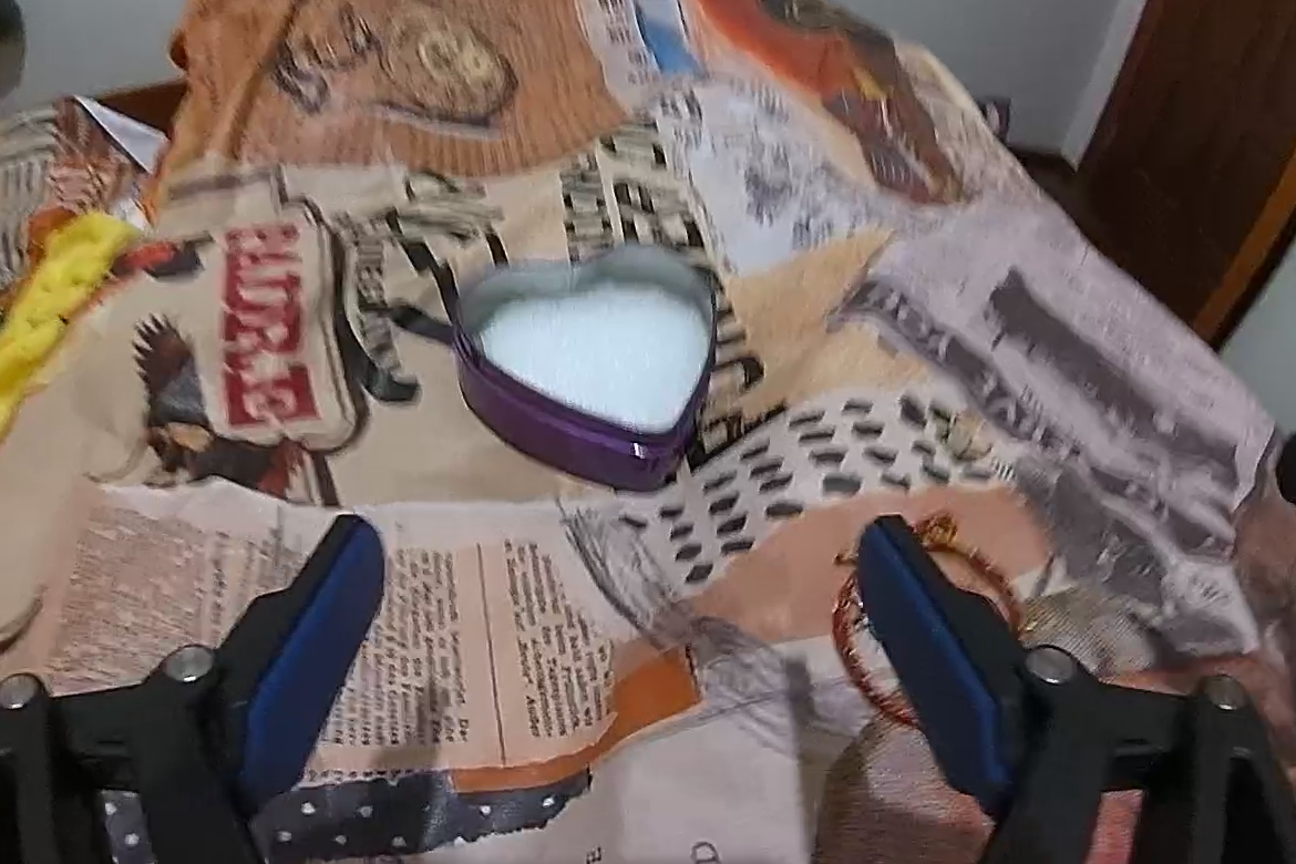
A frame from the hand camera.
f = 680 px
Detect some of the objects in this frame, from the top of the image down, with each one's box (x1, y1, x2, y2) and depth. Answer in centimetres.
- purple heart-shaped box: [453, 245, 717, 491], 22.7 cm
- gold bangle: [831, 512, 1021, 728], 17.9 cm

